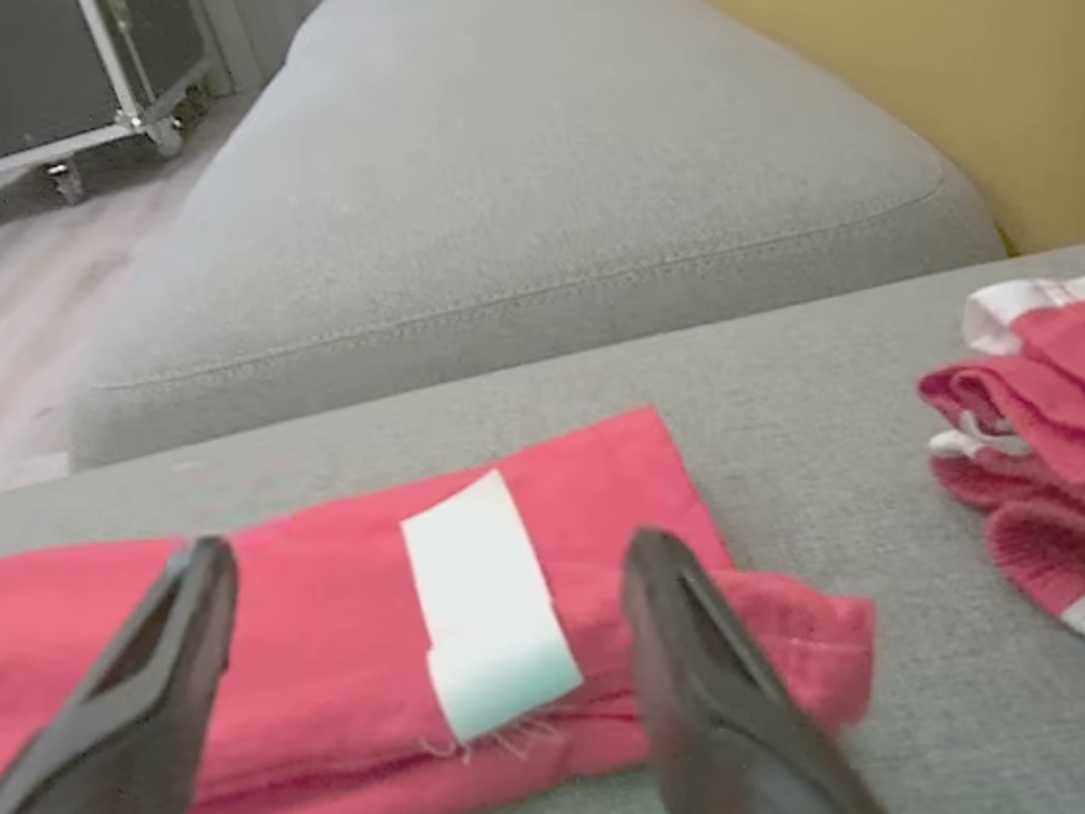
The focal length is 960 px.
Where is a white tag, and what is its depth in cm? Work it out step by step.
Pixel: (497, 661)
Endpoints: (427, 627), (545, 581)
Size in the image = sqrt((545 - 427)^2 + (627 - 581)^2) = 127 px
Real size: about 2.5 cm
Depth = focal length * real size / size in the image = 960 * 2.5 / 127 = 18.9 cm
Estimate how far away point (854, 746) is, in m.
0.178
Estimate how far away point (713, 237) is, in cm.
50.4
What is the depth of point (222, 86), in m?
3.342
